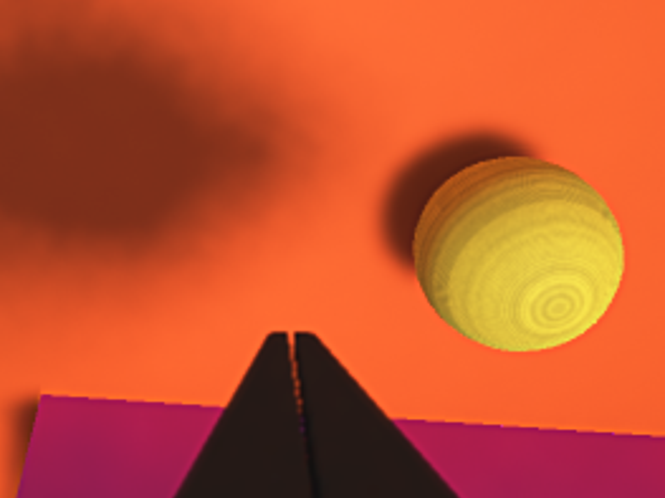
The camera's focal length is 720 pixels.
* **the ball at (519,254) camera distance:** 147 mm
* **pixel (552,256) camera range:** 147 mm
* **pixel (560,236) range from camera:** 148 mm
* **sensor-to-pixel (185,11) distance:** 147 mm
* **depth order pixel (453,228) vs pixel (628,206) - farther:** Pixel (628,206)
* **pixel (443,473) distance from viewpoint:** 202 mm
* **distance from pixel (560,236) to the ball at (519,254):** 8 mm
